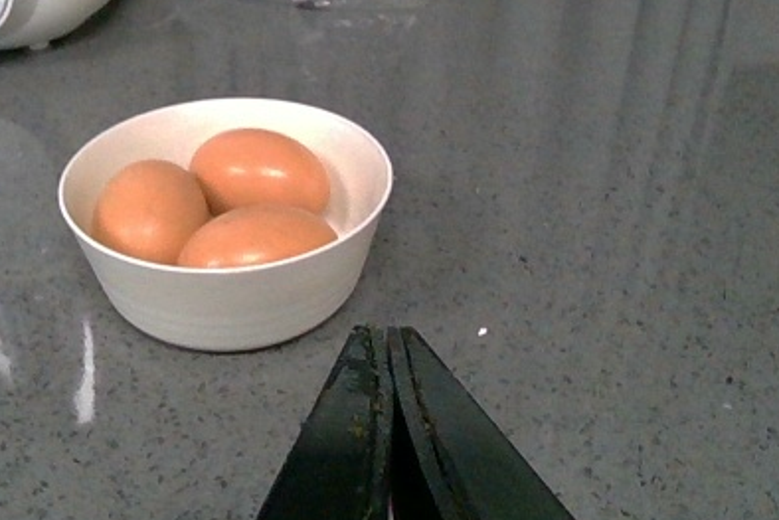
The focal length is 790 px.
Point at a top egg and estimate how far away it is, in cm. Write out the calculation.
Position in the image: (244, 167)
Edges: (190, 171), (325, 171)
Size in the image = 325 - 190 = 135 px
Real size: about 5.2 cm
Depth = focal length * real size / size in the image = 790 * 5.2 / 135 = 30.4 cm
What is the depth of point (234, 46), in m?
0.52
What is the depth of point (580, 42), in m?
0.52
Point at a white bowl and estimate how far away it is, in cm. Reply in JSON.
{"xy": [222, 309], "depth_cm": 24.6}
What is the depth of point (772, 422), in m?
0.24
